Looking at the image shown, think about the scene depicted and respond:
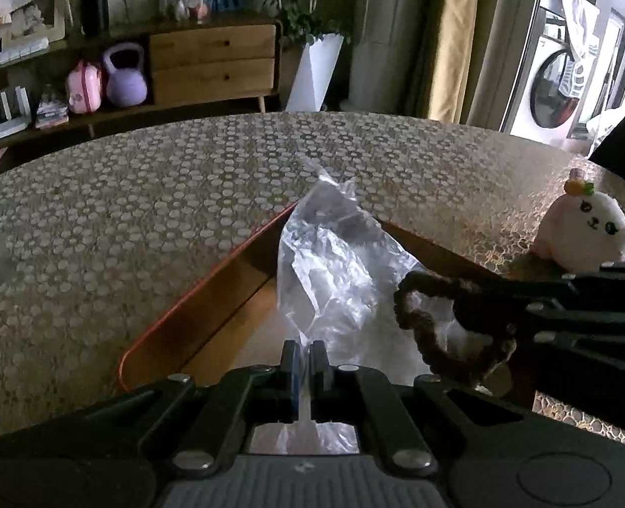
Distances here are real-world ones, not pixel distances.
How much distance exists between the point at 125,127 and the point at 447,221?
155.3 cm

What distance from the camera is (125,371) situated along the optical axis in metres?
0.159

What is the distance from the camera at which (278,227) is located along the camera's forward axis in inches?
9.68

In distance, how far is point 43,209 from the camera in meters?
0.325

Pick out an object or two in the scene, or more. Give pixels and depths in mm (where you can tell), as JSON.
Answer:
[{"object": "scrunchie", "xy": [436, 342]}, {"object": "round table", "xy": [156, 202], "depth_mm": 346}, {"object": "clear plastic bag", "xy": [332, 271]}, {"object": "white bunny plush", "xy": [592, 226], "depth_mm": 273}, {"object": "orange-rimmed wooden box", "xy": [206, 297], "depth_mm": 203}]

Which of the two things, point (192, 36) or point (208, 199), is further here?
point (192, 36)

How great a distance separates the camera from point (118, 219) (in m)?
0.322

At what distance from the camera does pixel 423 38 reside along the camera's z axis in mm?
1397

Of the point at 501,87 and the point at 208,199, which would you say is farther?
the point at 501,87

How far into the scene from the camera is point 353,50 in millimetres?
1559

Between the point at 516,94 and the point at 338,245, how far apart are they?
176.8 cm

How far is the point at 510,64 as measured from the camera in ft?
4.283

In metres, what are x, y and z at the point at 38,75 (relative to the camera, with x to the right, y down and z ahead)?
(-1.174, -0.779, 1.156)

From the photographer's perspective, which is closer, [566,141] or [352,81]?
[352,81]

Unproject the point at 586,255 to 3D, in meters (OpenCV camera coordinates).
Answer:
(0.252, 0.000, 0.278)

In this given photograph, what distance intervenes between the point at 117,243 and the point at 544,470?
1.091 feet

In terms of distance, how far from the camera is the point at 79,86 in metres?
1.139

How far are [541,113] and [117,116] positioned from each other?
80.23 inches
